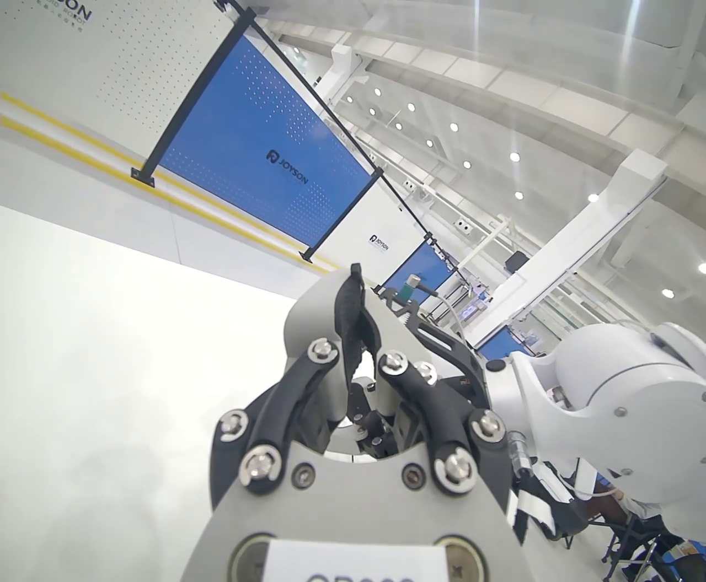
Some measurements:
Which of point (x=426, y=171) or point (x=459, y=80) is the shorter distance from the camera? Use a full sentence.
In the depth comparison of point (x=426, y=171) and point (x=459, y=80), the closer one is point (x=459, y=80).
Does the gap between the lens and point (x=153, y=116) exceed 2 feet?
yes
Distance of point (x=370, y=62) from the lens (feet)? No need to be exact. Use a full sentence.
The depth of point (x=370, y=62) is 18 feet.
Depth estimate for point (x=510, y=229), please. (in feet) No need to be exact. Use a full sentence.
Looking through the camera, point (x=510, y=229) is about 19 feet away.
